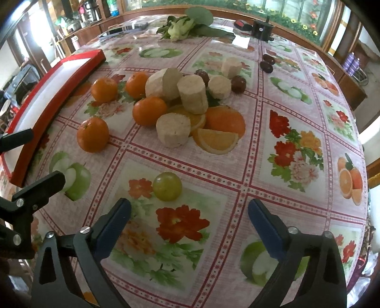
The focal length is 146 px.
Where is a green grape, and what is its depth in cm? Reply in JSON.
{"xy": [167, 187], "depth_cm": 10.3}
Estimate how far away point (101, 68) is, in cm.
20.5
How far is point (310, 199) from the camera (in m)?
0.111
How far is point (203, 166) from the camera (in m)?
0.128
